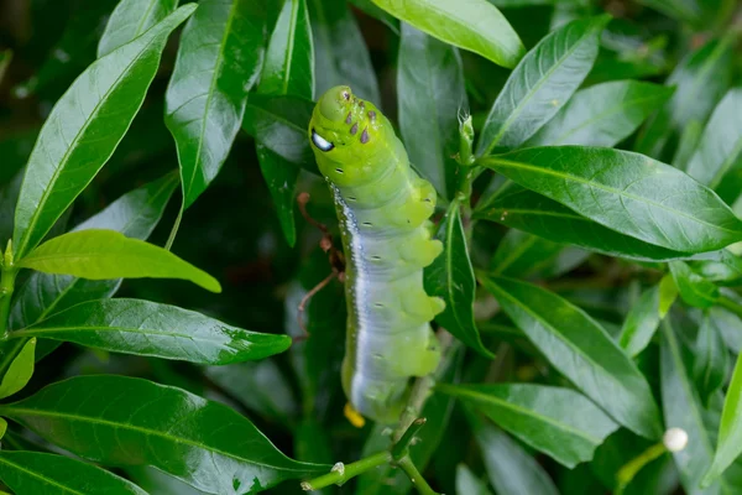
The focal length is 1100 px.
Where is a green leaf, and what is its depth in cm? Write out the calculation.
Location: (156, 332)
Opposite edges: (12, 332), (287, 347)
Apparent span = √((287 − 12)² + (347 − 332)²) = 275 px
Physical span ≈ 6.0 cm
Depth = focal length × physical span ÷ apparent span = 1100 × 6.0 ÷ 275 = 24.0 cm
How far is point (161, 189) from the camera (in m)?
0.278
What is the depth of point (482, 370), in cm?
35.5
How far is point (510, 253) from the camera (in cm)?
30.5
